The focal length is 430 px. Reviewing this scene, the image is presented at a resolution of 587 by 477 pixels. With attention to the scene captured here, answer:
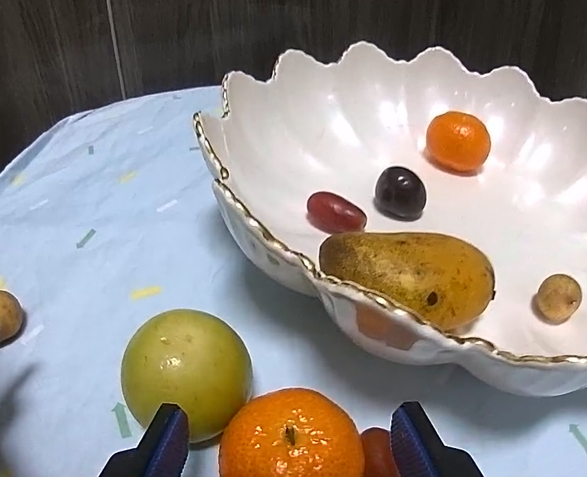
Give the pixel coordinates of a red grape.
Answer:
[383,469]

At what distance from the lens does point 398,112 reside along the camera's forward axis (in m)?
0.300

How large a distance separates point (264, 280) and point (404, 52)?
498mm

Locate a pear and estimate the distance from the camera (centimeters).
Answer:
[410, 276], 14.3 centimeters

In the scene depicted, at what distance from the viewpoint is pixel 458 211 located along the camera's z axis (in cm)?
24.1

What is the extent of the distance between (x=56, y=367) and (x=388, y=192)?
186 millimetres

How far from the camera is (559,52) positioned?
389 mm

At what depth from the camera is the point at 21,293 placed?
19.2 centimetres

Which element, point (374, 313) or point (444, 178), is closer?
point (374, 313)

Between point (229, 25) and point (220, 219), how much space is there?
31.1 cm

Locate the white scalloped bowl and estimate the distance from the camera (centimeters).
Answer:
(523, 358), 9.9 centimeters

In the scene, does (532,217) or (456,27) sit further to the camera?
(456,27)

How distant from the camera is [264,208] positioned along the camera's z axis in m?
0.205

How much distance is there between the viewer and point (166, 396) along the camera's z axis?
4.77 inches

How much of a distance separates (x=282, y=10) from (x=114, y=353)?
0.436 meters

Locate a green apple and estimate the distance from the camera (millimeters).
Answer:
(185, 366), 125 millimeters

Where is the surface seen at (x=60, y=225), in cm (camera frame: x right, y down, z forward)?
(-14.3, -1.2, 23.5)

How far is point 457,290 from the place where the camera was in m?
0.145

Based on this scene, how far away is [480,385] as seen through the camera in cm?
15.8

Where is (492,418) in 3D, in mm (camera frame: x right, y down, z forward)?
(81, 70, 146)

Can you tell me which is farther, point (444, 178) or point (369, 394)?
point (444, 178)

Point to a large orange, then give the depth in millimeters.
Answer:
(291, 469), 103 millimeters
